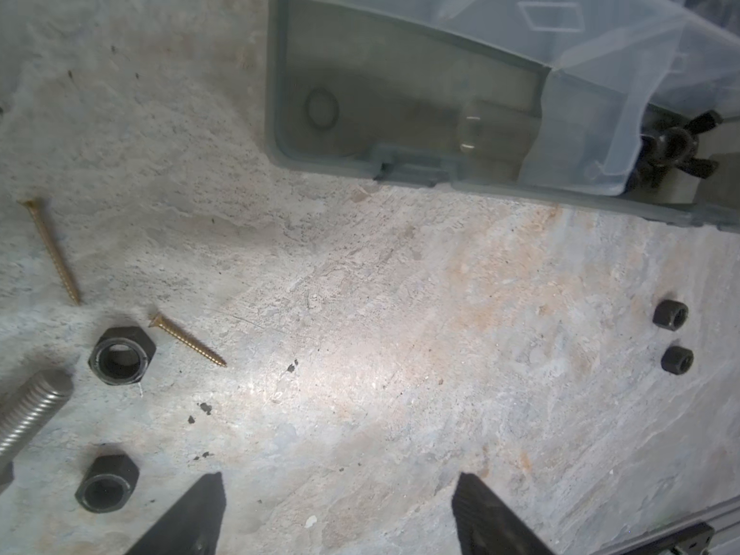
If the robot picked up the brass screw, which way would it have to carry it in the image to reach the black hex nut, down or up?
down
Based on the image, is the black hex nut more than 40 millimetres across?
no
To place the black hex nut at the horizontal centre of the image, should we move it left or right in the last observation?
right
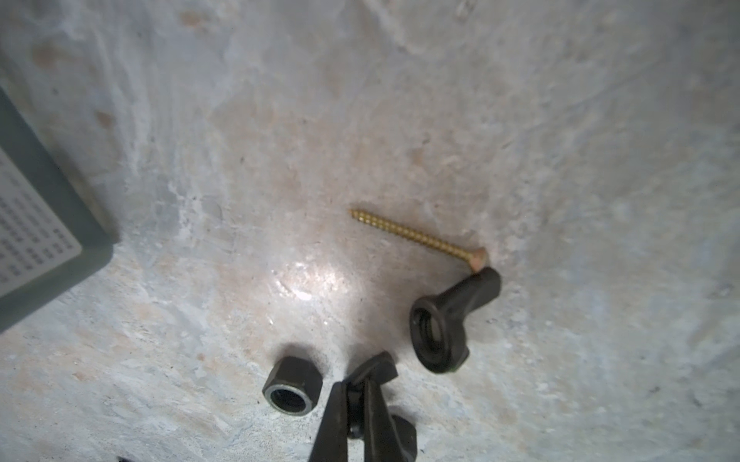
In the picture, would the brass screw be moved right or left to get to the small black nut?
left
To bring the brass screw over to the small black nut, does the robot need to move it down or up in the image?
down
